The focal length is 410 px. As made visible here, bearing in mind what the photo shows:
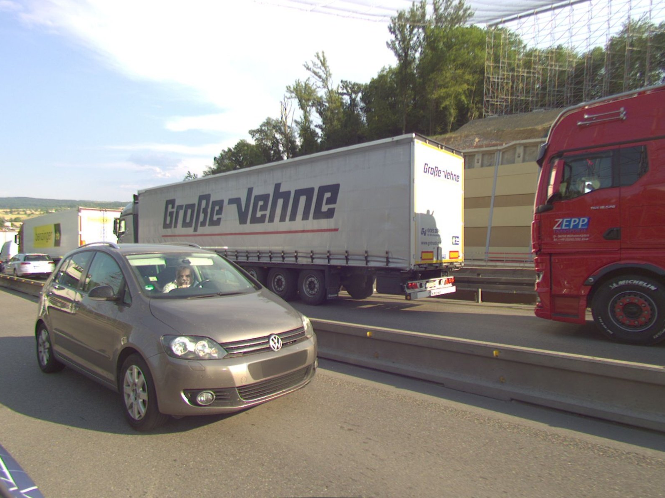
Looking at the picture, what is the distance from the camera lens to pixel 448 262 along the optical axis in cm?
1012

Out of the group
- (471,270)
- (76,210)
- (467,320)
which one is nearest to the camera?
(467,320)

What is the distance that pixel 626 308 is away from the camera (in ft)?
20.7

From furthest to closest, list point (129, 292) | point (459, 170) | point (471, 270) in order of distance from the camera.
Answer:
point (471, 270) → point (459, 170) → point (129, 292)

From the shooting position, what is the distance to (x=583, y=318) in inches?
264

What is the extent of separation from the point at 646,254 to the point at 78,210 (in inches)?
1001

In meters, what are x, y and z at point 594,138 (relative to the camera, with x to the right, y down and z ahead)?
(4.16, -1.70, 6.65)

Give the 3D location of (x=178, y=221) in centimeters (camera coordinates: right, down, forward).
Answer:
(-583, -101, 1556)

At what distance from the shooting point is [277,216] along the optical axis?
38.9 feet

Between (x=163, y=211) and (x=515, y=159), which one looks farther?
(x=515, y=159)

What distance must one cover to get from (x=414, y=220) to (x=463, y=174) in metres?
2.78

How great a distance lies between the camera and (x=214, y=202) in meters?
14.0

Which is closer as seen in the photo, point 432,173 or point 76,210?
point 432,173

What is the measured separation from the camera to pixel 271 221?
1210 centimetres

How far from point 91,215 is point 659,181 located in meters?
25.3

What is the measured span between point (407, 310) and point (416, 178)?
3209 millimetres

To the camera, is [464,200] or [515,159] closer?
[464,200]

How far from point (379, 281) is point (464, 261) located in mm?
2591

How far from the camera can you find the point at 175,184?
15744 mm

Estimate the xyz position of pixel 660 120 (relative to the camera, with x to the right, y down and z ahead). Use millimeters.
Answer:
(4807, -1842, 6172)

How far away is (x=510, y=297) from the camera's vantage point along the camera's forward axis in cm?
1180

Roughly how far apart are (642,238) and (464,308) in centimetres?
494

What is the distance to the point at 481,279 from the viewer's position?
11.1 m
